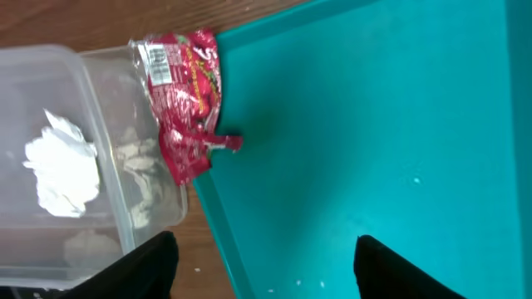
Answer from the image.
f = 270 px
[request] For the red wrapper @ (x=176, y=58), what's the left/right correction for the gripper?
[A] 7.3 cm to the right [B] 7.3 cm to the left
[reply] [B]
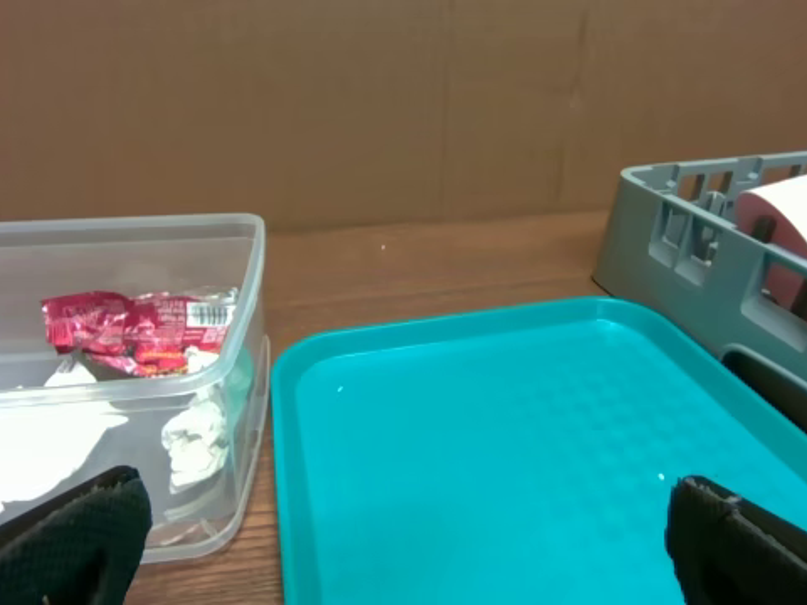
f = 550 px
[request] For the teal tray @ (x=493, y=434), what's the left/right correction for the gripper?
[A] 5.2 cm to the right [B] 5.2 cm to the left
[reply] [A]
